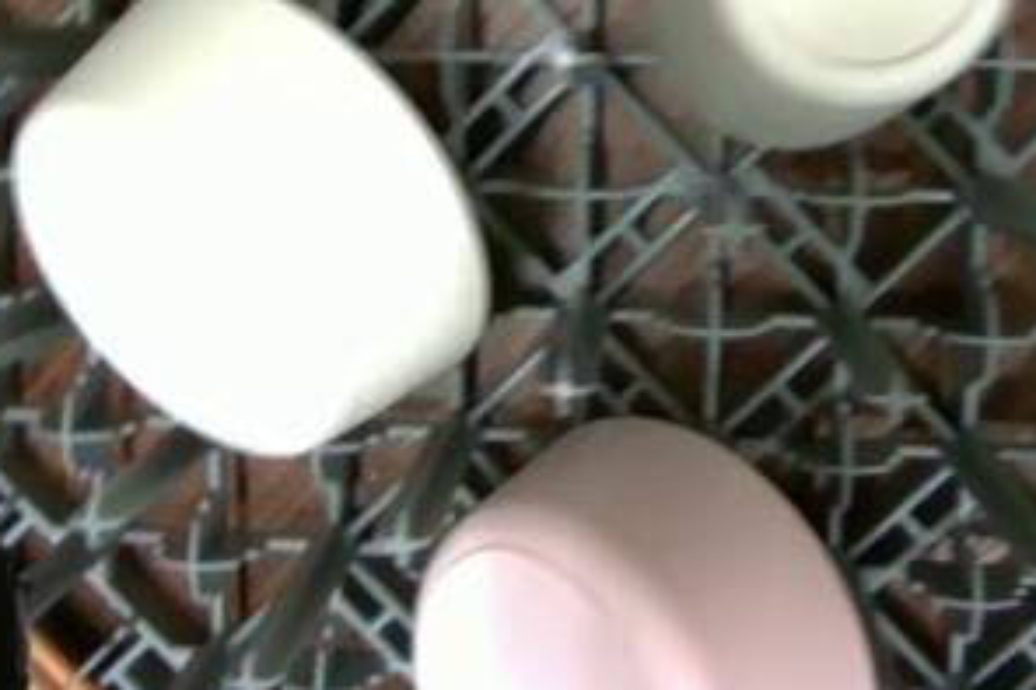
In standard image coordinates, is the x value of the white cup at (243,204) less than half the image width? Yes
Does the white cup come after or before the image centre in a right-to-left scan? After
